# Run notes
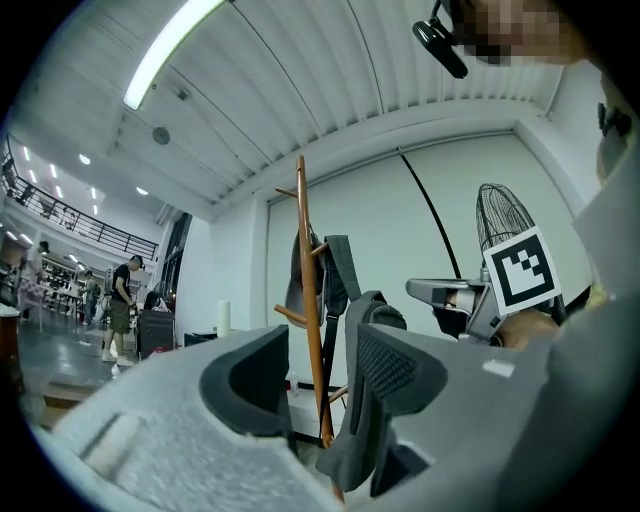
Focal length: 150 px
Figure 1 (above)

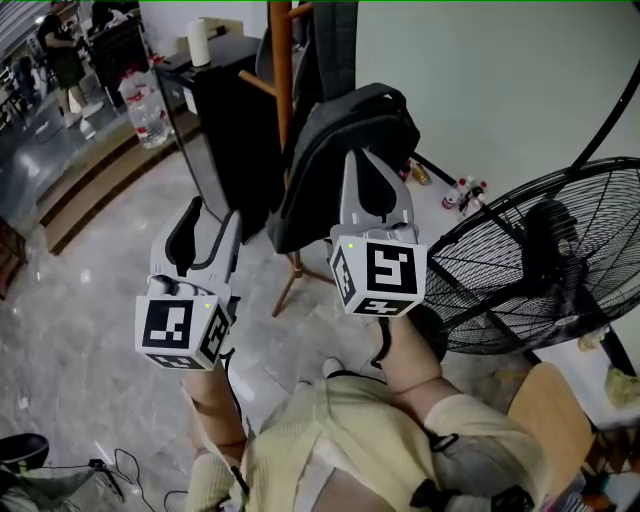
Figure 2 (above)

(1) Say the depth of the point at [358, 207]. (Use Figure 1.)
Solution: 140 centimeters
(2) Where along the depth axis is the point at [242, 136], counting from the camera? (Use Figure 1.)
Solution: 133 centimeters
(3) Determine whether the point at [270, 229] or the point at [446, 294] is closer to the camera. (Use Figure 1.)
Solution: The point at [446, 294]
